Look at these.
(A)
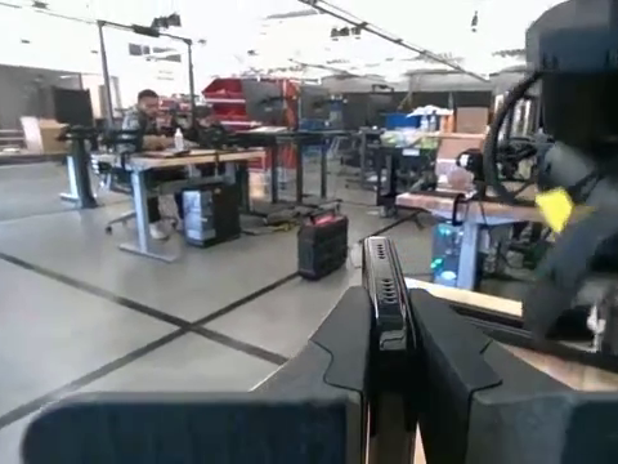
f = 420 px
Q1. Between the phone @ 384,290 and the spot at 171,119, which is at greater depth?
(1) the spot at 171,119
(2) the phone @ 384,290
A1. 1

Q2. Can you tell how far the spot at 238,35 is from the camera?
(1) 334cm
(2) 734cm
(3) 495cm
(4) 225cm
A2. 3

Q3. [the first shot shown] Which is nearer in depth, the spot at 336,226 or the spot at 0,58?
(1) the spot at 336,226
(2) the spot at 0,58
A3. 1

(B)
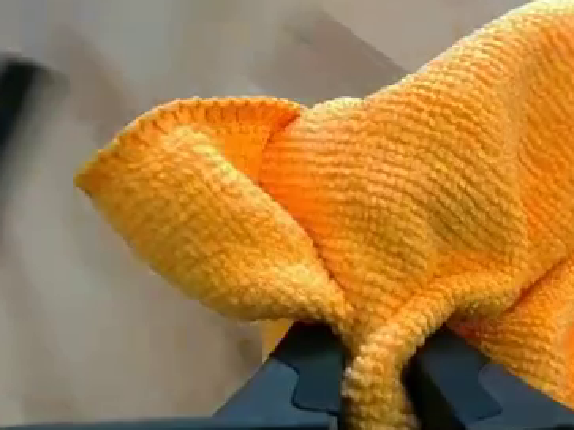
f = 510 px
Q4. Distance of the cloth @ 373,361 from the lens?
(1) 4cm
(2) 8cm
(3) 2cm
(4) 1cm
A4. 2

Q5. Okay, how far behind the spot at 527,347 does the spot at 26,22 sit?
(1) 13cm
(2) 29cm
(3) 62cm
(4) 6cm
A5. 2

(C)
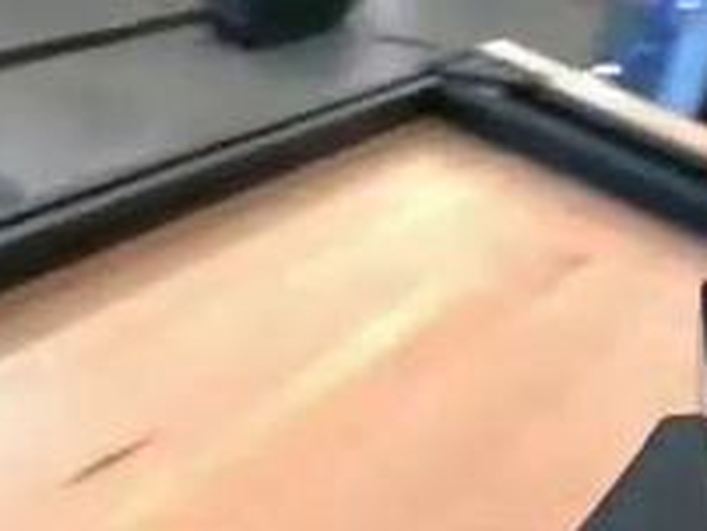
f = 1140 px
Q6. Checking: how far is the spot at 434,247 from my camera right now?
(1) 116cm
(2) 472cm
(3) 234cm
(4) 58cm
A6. 4

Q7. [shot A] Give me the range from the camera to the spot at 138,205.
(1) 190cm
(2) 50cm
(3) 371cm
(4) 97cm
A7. 3

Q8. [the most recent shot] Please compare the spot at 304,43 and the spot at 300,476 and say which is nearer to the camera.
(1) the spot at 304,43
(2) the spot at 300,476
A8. 2

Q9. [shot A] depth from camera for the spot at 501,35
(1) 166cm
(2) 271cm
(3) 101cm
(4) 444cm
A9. 4

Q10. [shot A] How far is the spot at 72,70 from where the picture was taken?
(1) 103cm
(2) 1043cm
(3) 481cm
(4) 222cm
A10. 3

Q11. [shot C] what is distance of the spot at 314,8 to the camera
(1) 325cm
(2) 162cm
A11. 1

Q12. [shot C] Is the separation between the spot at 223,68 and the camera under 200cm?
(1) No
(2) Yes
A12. 1

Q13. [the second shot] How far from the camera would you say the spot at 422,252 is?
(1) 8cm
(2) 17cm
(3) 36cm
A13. 1

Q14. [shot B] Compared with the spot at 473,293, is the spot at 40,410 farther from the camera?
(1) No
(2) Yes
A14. 2

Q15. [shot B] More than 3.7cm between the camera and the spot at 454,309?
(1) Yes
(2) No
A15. 1

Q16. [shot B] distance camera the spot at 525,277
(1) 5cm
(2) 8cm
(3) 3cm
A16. 2

